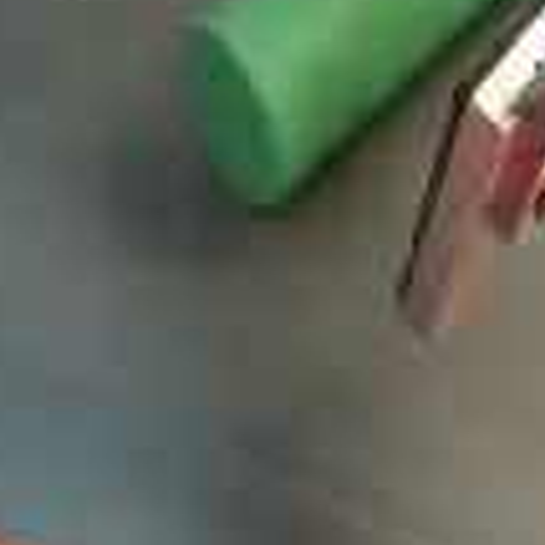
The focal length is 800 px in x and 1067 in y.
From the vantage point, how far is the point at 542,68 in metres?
0.11

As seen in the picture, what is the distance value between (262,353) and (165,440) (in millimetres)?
23

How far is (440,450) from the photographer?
0.15 m

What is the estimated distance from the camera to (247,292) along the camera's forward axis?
0.534ft

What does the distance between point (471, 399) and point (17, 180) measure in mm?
100

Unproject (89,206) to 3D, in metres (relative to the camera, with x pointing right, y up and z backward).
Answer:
(-0.040, 0.011, -0.169)

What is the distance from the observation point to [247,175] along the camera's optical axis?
0.533ft

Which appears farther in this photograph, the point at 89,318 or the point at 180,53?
the point at 180,53

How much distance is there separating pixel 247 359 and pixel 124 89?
0.06m

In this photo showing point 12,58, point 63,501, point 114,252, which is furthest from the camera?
point 12,58

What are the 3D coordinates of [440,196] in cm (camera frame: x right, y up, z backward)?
(2.5, 0.9, -12.1)

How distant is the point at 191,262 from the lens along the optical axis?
165mm

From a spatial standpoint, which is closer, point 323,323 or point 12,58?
point 323,323

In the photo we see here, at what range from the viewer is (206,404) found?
6.00 inches

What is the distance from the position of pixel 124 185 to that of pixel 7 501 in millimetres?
57

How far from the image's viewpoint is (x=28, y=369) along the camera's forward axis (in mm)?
153

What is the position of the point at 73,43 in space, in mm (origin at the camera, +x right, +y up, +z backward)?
(-48, 41, -188)

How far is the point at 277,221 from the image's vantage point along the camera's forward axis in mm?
170

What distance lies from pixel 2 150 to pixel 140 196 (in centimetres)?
3.3

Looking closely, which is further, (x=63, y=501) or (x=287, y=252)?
(x=287, y=252)

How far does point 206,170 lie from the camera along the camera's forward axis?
174mm

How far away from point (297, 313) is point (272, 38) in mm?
41

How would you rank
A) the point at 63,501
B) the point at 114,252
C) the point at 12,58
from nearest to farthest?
the point at 63,501 < the point at 114,252 < the point at 12,58
